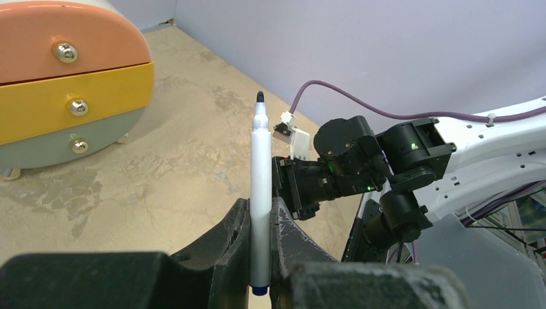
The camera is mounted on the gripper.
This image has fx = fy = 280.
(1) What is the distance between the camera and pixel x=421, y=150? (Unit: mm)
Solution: 335 mm
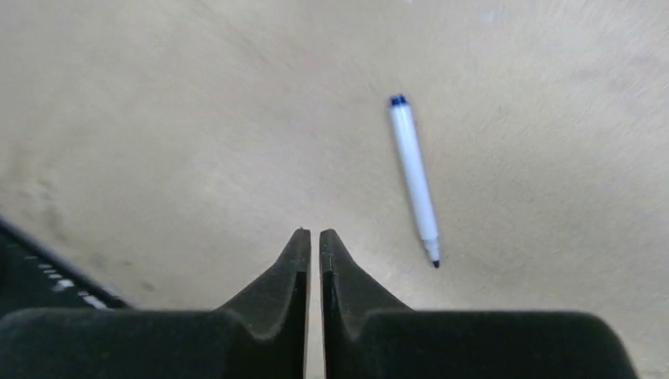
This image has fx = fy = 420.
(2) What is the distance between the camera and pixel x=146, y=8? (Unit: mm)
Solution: 220 mm
